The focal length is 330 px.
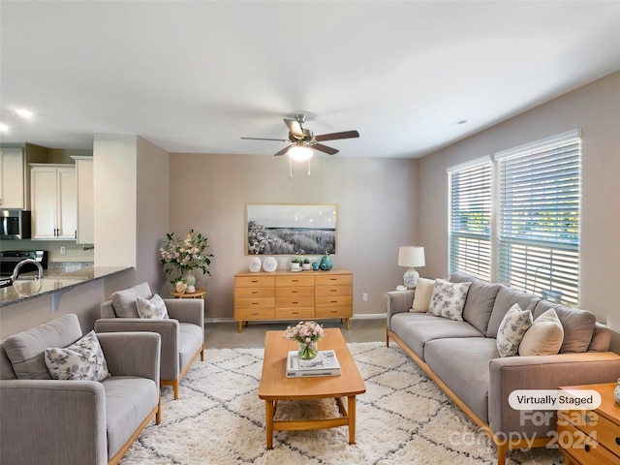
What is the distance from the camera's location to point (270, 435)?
85.3 inches

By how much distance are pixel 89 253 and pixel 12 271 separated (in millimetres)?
949

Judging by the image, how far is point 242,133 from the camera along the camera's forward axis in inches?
151

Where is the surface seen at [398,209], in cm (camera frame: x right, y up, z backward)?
(146, 37, -539)

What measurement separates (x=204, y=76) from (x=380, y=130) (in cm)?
208

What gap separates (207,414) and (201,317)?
3.74 ft

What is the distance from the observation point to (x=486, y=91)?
2.63 meters

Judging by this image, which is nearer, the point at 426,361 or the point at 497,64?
the point at 497,64

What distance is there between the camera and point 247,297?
4641 millimetres

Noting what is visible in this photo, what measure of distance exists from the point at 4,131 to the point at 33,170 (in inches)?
30.9

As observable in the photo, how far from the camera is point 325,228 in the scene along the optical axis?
17.2ft

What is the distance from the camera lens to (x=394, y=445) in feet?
7.29

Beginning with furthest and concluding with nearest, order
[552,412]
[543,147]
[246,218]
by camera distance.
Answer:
[246,218]
[543,147]
[552,412]

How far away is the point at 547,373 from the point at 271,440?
1.80 metres

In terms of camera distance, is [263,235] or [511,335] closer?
[511,335]

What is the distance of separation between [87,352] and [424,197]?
4724 mm

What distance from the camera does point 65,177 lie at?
4.49m

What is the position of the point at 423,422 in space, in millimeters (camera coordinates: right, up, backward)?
(858, -1434, -2467)

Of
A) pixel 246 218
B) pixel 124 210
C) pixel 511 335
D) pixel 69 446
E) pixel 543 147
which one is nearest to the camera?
pixel 69 446

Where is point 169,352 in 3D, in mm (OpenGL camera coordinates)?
(-1168, -991, -2713)

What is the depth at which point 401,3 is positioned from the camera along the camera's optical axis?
5.16 feet

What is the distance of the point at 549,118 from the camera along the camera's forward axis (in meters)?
2.81

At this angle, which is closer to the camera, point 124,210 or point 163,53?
point 163,53
